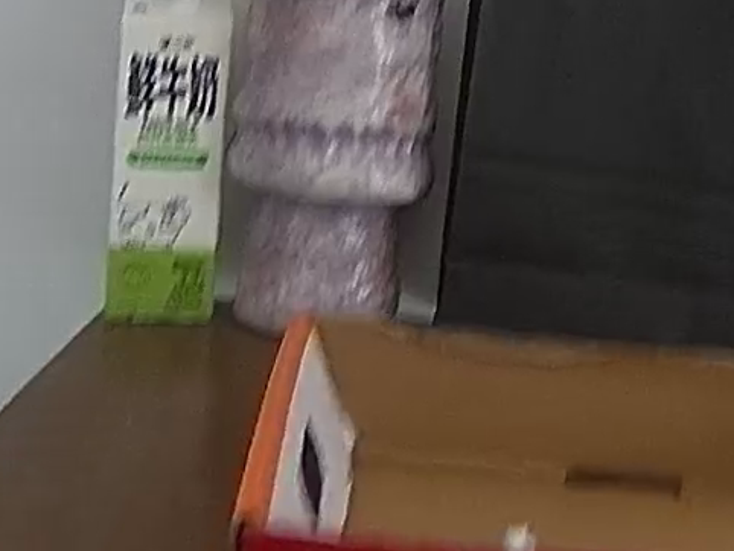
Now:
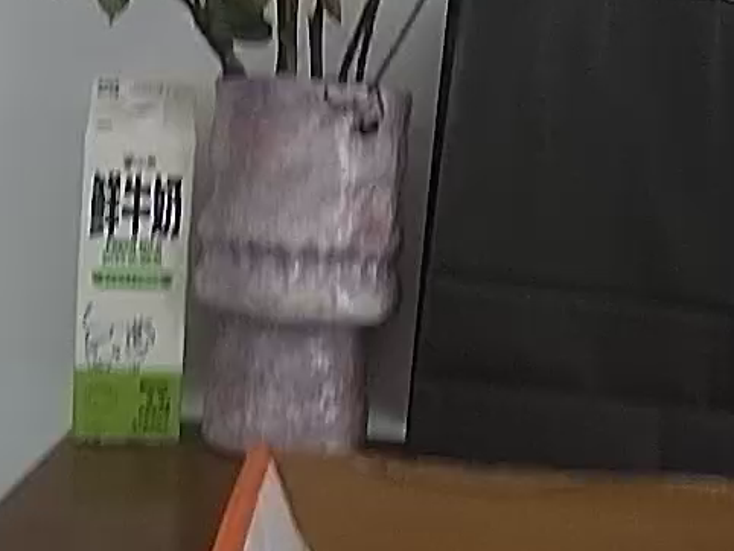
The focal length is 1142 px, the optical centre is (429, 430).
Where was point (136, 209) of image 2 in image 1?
[172, 90]
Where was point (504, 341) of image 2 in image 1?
[536, 222]
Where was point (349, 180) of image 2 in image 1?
[385, 62]
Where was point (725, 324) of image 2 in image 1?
out of view
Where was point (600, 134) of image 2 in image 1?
[633, 22]
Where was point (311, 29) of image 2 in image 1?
out of view
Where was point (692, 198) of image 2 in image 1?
[722, 87]
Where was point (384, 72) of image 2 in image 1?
out of view
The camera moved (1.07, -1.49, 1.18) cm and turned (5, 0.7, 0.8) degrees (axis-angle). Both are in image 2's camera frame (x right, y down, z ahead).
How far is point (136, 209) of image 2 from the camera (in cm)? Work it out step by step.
In image 1: (172, 90)
Lens distortion: too large to triangulate
Estimated depth ≈ 70.0 cm
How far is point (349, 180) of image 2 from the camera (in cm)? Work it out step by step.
In image 1: (385, 62)
Lens distortion: too large to triangulate
Estimated depth ≈ 67.9 cm
